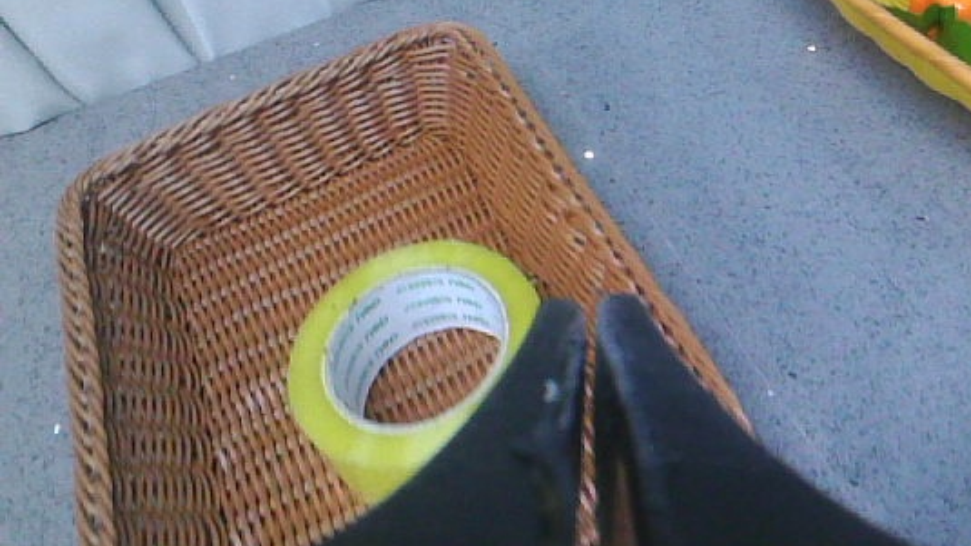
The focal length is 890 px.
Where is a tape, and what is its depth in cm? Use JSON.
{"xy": [418, 291], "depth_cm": 41.5}
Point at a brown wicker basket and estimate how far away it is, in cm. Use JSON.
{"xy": [204, 236], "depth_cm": 51.1}
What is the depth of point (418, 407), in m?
0.421
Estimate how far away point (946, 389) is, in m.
0.407
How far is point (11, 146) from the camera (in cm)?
60.4
